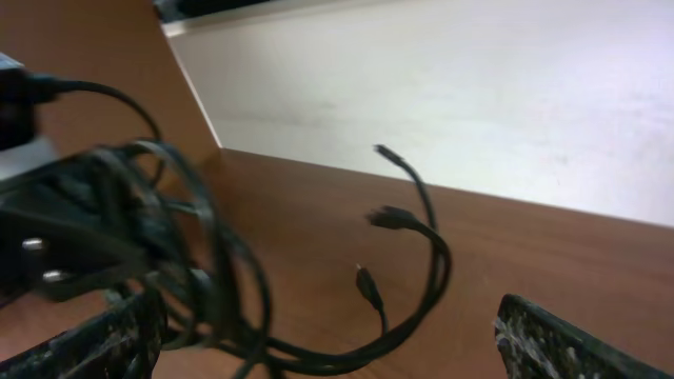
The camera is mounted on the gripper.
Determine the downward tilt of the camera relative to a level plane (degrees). 35
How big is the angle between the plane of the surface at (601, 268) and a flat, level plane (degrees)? 0
